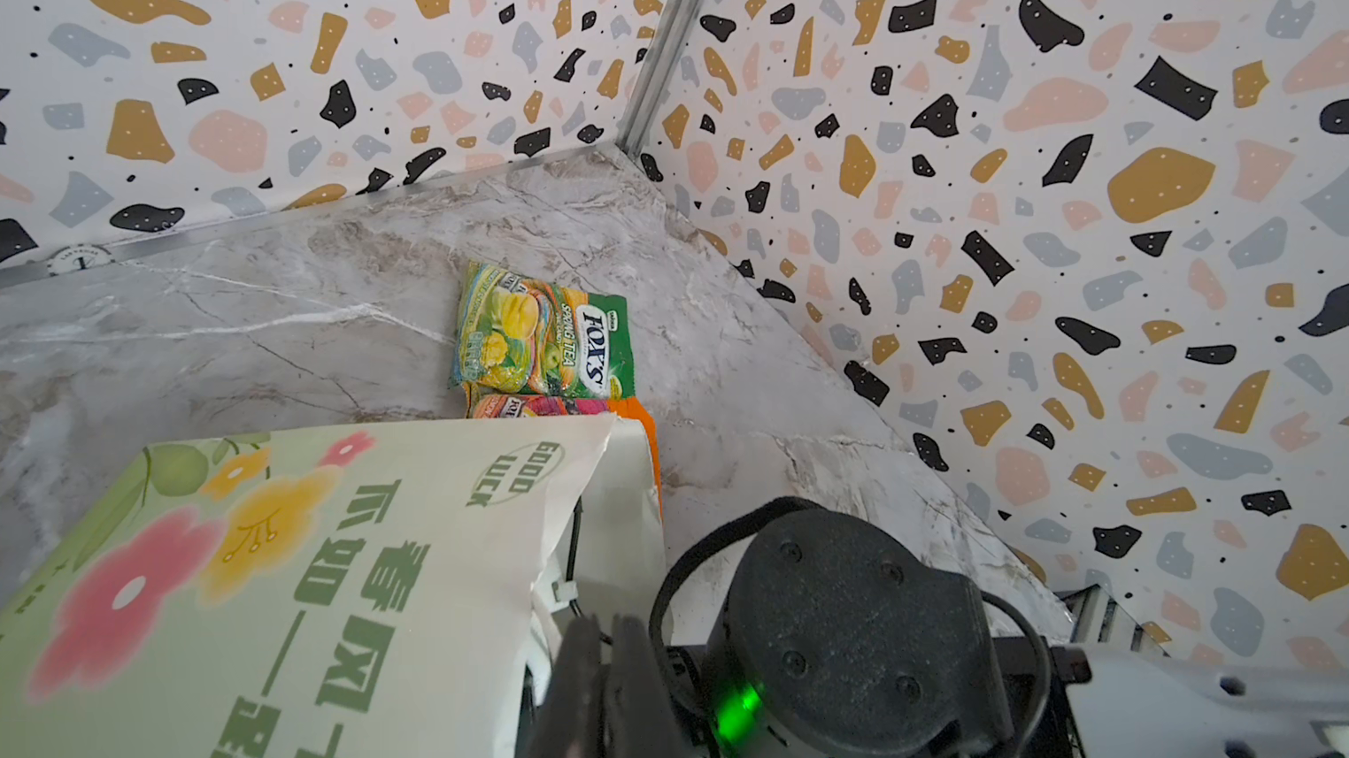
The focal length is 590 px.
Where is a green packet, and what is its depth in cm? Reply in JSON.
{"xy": [545, 340], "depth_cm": 50.7}
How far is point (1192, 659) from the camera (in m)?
0.582
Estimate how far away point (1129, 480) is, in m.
0.572
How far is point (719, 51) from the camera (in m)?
0.720
